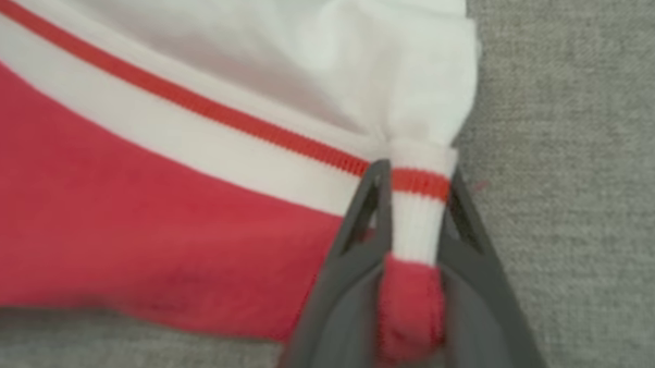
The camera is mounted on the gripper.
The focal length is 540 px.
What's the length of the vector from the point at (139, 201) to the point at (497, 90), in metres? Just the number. 0.075
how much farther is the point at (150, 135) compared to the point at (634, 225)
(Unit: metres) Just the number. 0.022
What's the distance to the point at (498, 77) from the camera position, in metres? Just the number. 0.109
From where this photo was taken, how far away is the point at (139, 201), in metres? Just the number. 0.110
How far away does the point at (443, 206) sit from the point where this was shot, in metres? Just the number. 0.085
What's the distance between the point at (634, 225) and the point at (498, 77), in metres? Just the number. 0.040
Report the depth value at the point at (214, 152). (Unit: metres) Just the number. 0.109
